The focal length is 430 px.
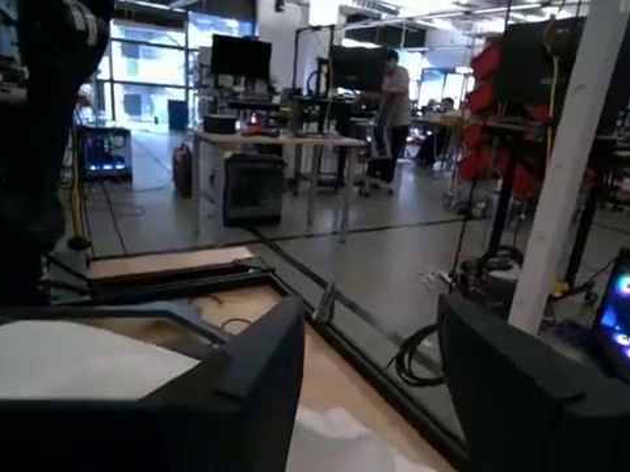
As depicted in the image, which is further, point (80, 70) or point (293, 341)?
point (80, 70)

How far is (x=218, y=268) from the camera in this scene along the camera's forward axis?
790 mm

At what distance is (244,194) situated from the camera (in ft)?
11.109

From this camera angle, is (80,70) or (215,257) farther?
(215,257)

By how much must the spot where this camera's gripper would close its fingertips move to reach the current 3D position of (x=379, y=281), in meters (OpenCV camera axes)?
(0.401, 0.270, 2.576)

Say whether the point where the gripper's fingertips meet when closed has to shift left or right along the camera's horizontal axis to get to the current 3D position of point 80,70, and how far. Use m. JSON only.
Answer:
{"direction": "left", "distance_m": 0.283}

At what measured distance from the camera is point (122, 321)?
607 millimetres

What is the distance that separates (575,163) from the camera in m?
0.423

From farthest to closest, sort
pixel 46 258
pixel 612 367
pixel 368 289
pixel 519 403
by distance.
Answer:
1. pixel 368 289
2. pixel 612 367
3. pixel 46 258
4. pixel 519 403

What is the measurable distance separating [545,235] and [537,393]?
0.456 m

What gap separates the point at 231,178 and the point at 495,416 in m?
3.317

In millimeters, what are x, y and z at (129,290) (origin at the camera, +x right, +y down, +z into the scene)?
(-300, 88, 690)

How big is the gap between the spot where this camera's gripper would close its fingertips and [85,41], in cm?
50.5

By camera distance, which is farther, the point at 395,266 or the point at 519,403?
the point at 395,266

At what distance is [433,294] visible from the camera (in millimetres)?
2565

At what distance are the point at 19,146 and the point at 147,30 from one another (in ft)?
15.677

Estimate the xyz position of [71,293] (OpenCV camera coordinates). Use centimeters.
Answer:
(-37.5, 8.8, 65.9)

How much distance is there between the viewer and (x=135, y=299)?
2.209ft

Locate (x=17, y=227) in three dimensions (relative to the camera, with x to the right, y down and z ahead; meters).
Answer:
(-0.387, -0.011, 0.558)

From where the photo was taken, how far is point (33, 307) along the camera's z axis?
0.599 m

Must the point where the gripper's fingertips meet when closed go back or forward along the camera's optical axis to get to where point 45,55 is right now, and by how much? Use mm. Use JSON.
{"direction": "forward", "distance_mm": 358}

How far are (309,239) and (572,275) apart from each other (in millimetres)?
1797

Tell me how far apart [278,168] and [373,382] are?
3024 mm

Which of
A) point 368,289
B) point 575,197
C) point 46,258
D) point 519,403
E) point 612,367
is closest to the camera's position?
point 519,403

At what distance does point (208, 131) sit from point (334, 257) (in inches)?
46.82

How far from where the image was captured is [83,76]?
1.636ft

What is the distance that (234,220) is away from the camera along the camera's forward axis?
11.246 feet
